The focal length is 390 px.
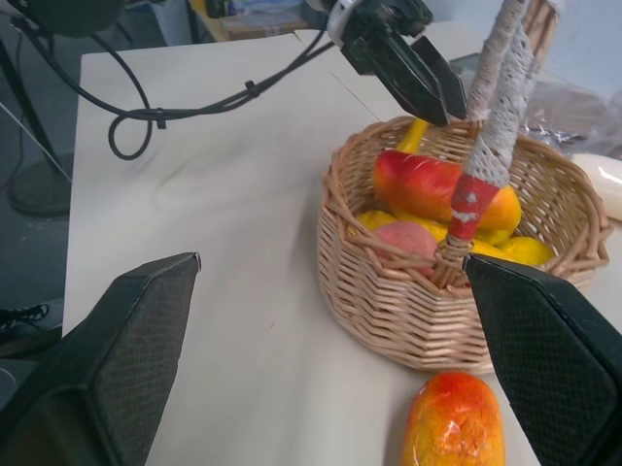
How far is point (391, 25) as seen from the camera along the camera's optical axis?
23.1cm

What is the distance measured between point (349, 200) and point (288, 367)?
150 mm

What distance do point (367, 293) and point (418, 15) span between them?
0.18 meters

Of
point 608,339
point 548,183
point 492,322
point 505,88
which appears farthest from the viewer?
point 548,183

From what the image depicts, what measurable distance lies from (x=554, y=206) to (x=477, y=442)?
21.0 centimetres

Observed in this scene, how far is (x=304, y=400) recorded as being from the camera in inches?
9.88

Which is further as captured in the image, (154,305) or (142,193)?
(142,193)

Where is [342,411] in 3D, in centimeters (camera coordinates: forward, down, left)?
(24.7, 11.7, -2.4)

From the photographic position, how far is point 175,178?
16.64 inches

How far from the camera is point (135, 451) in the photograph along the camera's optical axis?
64mm

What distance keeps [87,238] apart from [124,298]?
33.8 centimetres

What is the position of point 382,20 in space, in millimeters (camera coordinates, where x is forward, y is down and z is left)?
(226, -125, -46)

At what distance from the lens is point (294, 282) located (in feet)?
1.04

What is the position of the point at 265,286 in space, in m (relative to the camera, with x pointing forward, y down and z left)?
(0.314, 0.045, 0.033)

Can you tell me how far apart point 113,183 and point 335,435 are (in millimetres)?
340

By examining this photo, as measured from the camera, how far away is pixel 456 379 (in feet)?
0.76

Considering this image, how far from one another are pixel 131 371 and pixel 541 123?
0.57 metres

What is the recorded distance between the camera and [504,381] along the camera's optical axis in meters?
0.08

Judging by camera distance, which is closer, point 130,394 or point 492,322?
point 130,394

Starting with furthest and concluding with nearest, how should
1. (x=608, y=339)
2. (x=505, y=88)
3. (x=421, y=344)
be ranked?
(x=421, y=344), (x=505, y=88), (x=608, y=339)

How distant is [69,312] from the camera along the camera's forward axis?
30.1 cm

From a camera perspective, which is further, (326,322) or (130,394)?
(326,322)

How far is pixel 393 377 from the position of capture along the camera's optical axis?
0.26 m
